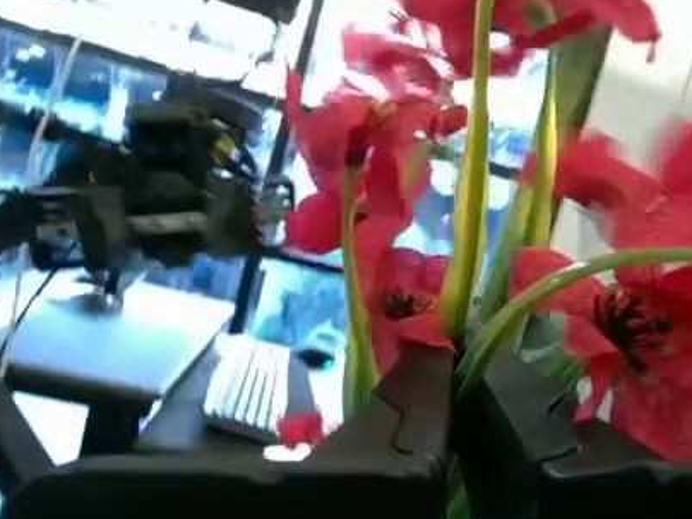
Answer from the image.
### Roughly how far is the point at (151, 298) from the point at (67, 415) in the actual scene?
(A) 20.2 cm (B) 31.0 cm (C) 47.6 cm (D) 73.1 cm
C

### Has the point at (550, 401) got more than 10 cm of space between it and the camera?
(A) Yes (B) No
B

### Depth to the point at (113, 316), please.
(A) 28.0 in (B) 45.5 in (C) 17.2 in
B

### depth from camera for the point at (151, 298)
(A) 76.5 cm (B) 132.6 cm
B

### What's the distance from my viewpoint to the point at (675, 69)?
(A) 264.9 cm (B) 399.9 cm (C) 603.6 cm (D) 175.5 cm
A

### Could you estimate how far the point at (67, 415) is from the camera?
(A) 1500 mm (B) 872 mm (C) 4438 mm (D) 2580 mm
B

